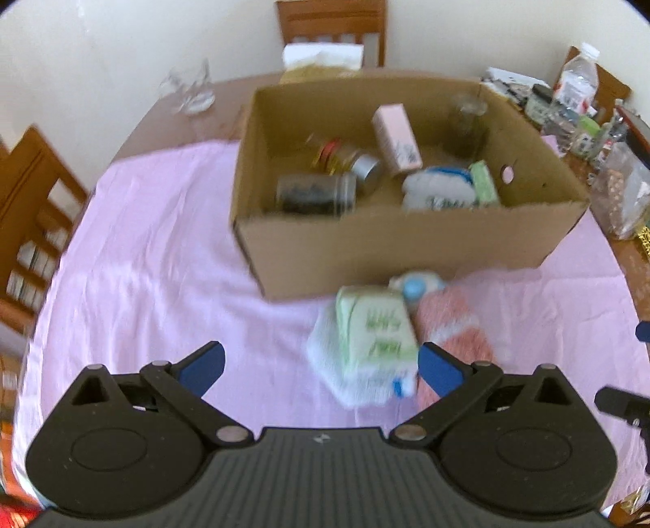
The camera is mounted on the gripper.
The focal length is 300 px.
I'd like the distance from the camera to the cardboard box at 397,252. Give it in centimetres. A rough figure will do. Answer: 21
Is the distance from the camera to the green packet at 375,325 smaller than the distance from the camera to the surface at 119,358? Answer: yes
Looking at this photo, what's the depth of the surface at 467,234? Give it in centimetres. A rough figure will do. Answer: 19
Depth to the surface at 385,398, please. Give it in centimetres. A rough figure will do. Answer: 19
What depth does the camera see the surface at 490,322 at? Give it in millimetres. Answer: 240
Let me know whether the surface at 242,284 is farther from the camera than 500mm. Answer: no
